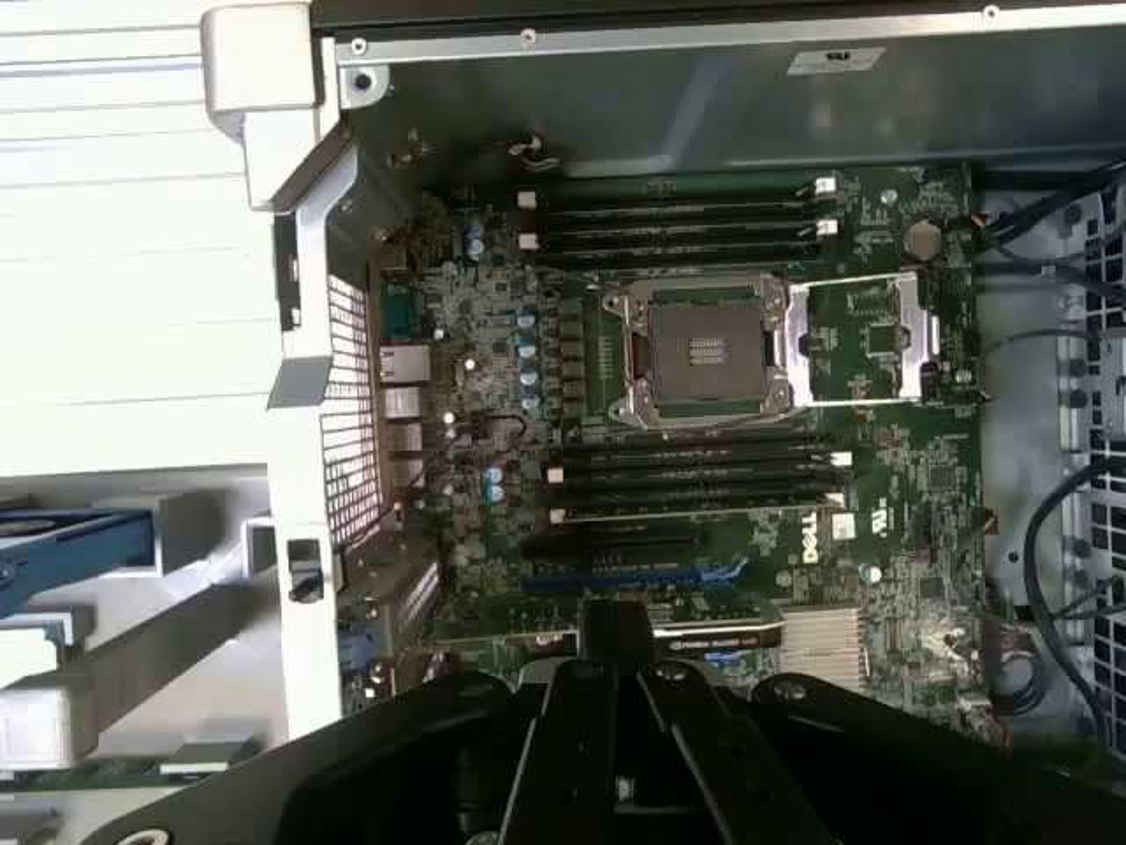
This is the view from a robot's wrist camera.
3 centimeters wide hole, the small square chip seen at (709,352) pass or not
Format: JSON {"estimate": false}
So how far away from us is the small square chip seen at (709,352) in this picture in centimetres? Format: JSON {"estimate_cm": 35.5}
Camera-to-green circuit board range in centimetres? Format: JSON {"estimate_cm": 36.1}
